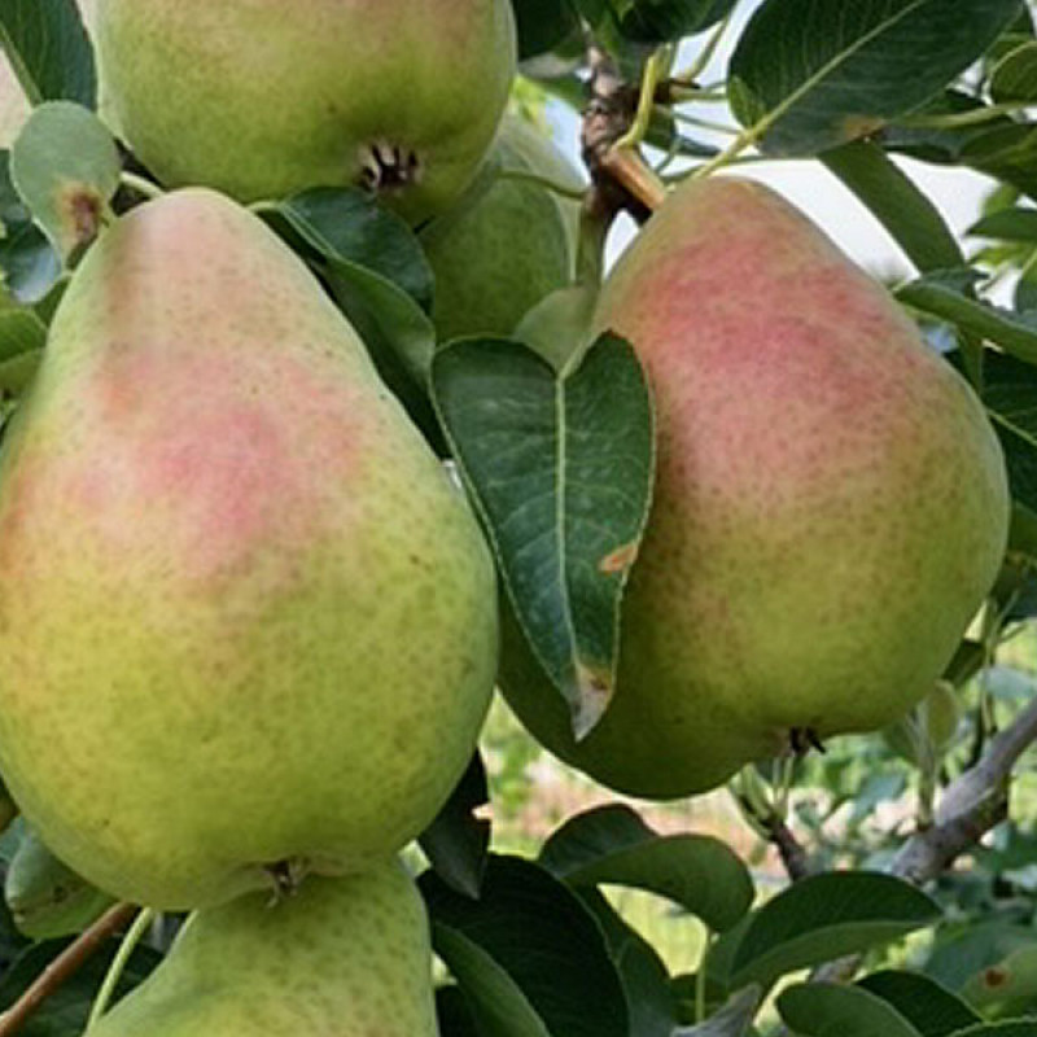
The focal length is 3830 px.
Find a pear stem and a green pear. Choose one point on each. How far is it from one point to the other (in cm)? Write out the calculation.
Pear stem: pixel (119, 965), depth: about 60.7 cm
Green pear: pixel (780, 504), depth: about 57.0 cm
Gap across the image: about 12.6 cm
Depth gap = 60.7 - 57.0 = 3.7 cm
Straight-line distance = sqrt(gap across the image^2 + depth gap^2) = sqrt(12.6^2 + 3.7^2) = 13.1 cm
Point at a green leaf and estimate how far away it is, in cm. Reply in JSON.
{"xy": [556, 491], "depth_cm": 56.9}
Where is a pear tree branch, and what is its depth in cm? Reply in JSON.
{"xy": [607, 147], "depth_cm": 64.8}
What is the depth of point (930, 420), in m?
0.583
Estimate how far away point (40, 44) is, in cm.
61.1
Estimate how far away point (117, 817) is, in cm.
52.5
